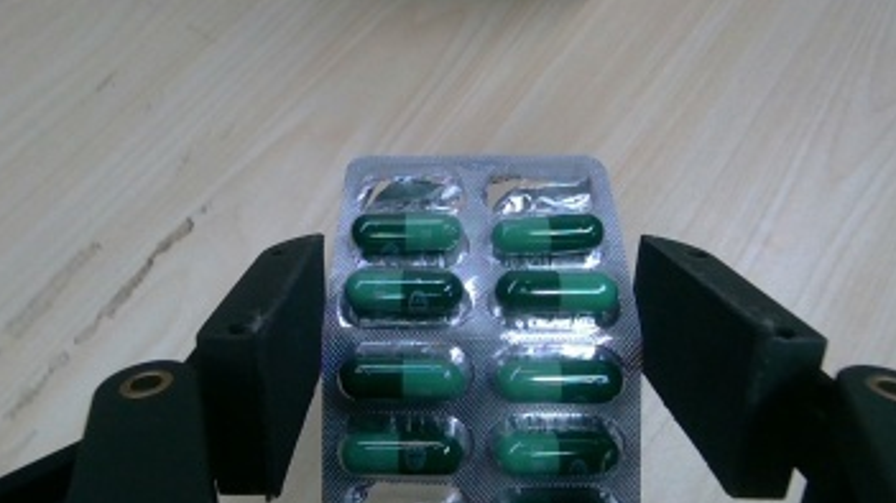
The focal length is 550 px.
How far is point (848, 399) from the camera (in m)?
0.06
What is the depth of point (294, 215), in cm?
21.8
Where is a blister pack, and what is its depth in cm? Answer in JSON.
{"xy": [481, 335], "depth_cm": 8.6}
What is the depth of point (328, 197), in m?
0.22
